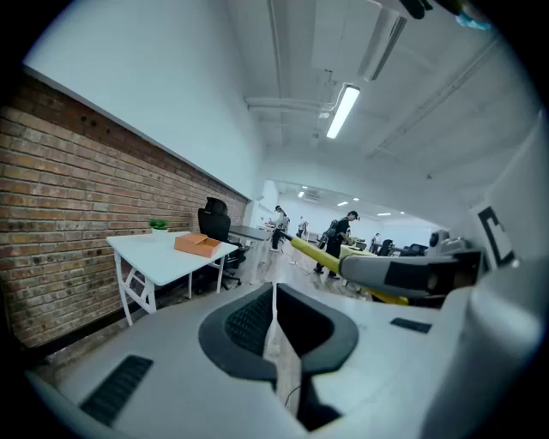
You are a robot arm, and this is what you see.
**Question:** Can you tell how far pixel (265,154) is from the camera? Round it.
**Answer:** Roughly 345 cm.

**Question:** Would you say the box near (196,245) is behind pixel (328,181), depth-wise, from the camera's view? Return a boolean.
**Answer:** False

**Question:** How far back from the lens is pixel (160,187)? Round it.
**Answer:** About 92 cm from the camera.

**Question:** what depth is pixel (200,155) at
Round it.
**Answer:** That's 116 cm.

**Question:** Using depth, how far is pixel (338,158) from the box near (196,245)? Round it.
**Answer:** approx 391 cm

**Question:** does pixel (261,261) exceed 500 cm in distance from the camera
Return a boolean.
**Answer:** False

